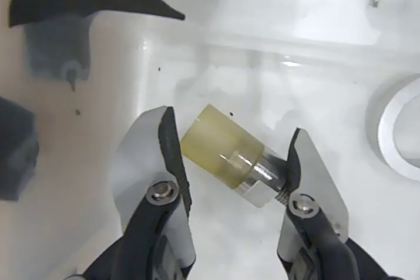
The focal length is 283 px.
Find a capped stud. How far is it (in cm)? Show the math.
Position in the image: (229, 162)
Opposite edges: (224, 183), (256, 138)
Apparent span = √((256 − 224)² + (183 − 138)²) = 55 px
Actual span ≈ 2.4 cm
Depth = focal length × actual span ÷ apparent span = 283 × 2.4 ÷ 55 = 12.3 cm
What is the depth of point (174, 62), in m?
0.14
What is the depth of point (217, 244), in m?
0.16
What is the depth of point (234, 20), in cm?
13.7
